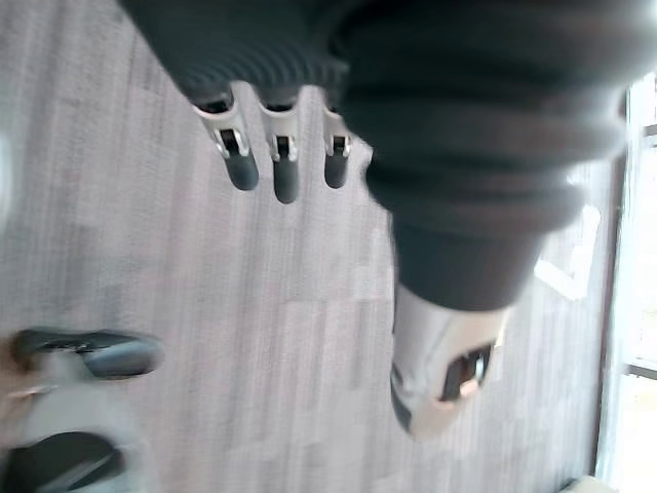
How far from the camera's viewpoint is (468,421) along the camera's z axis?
1.066m

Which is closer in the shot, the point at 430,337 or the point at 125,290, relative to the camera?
the point at 430,337

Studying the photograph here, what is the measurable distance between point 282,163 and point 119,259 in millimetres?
461

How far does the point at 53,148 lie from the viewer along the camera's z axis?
0.448m

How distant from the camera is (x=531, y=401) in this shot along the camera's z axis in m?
1.315

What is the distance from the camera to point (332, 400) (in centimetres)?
74.7

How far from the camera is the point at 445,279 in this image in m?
0.064

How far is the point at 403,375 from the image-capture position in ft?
0.332

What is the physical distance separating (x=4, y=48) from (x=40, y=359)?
16.58 inches

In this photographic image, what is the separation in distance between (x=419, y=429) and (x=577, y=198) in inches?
3.61

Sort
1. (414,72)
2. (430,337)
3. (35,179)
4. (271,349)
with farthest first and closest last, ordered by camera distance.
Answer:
(271,349), (35,179), (430,337), (414,72)

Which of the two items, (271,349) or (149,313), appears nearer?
(149,313)

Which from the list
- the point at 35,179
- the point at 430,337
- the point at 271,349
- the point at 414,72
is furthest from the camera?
the point at 271,349

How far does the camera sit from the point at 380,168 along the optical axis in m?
0.061

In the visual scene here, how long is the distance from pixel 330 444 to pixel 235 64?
83.9 cm

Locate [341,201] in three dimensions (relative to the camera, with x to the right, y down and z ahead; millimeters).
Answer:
(11, -125, 722)

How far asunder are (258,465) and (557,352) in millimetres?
1418

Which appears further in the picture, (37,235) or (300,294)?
(300,294)

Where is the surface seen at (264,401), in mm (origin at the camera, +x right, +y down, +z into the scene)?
(-151, 303, 652)

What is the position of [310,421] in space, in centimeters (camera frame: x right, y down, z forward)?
(-6.0, 38.0, 71.6)

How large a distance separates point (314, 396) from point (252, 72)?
741mm

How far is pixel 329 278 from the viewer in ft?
2.350

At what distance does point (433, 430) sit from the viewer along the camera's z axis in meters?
0.113
